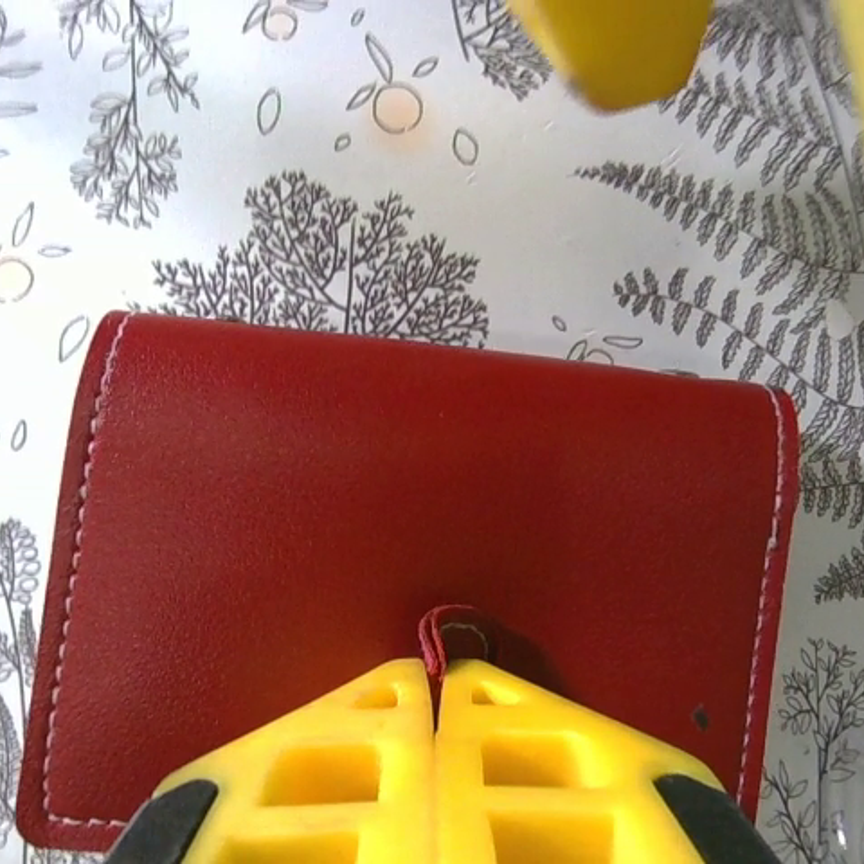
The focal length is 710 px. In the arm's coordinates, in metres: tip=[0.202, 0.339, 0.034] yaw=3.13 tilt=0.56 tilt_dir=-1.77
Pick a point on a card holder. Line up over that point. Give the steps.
Card holder: pixel (386, 506)
Going straight down, the gripper lands at: (416, 663)
Error right in the picture: about -0.005 m
Error up in the picture: about 0.025 m
Picture right, in the arm's axes = (cos(yaw), sin(yaw)) = (cos(3.13), sin(3.13)) = (-1.000, 0.012)
Picture up, in the arm's axes = (-sin(yaw), cos(yaw)) = (-0.012, -1.000)
Move = error right * picture right + error up * picture up = -0.005 * (-1.000, 0.012) + 0.025 * (-0.012, -1.000) = (0.005, -0.025) m
Target = tip + move = (0.202, 0.339) + (0.005, -0.025) = (0.207, 0.314) m
Distance to move = sqrt(0.005^2 + (-0.025)^2) = 0.025 m
Lined up before the move (within 0.02 m)? 0.025 >= 0.02, so no
